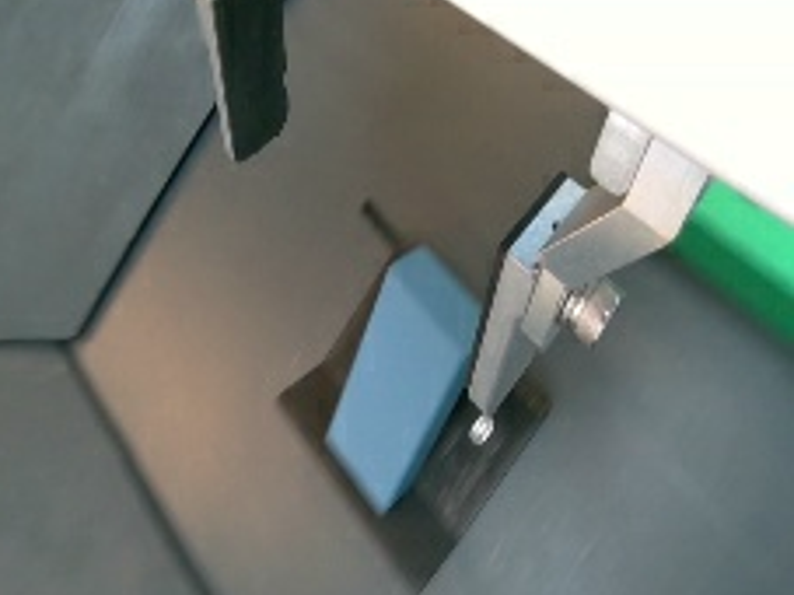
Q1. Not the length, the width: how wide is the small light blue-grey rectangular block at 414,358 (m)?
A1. 0.057

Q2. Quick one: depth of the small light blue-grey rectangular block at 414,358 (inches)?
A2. 10.4

